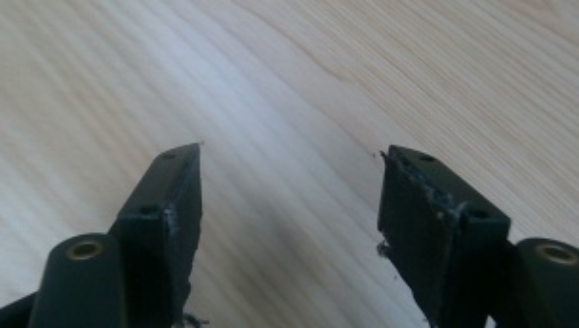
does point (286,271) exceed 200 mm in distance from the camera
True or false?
False

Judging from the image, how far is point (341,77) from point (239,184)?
58 mm

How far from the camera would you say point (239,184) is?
138 mm

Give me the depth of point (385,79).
161 mm

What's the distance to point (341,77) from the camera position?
159 mm

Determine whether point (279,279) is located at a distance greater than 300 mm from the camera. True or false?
False

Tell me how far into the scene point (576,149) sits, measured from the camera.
164 mm

